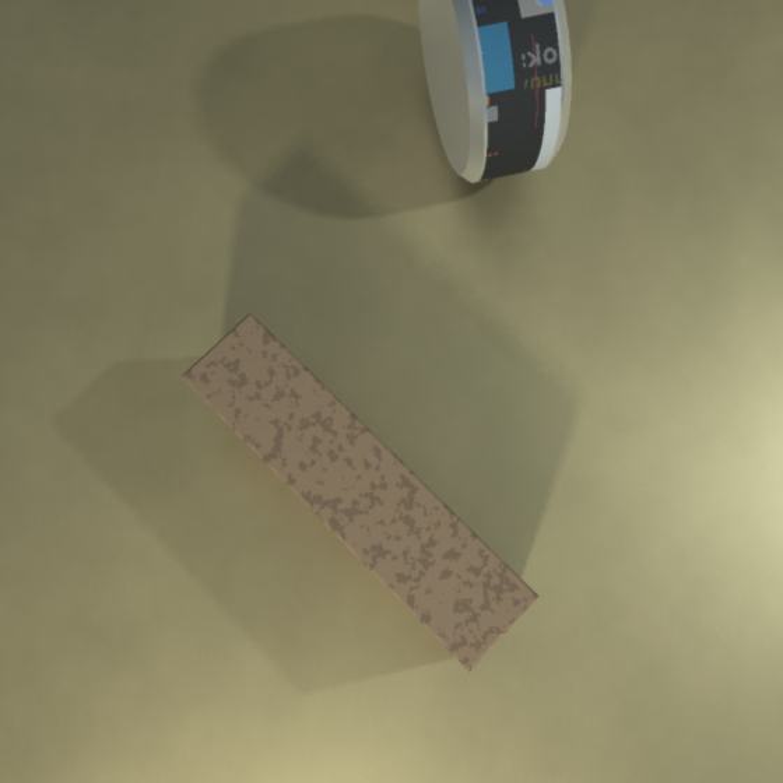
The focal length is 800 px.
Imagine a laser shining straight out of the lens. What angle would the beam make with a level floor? 77°
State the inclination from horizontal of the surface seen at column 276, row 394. 0°
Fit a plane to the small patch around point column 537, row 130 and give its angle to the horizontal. 72°
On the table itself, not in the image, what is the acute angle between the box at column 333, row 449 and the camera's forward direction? 45°
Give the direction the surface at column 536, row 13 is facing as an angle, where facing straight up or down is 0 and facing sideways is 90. 21°
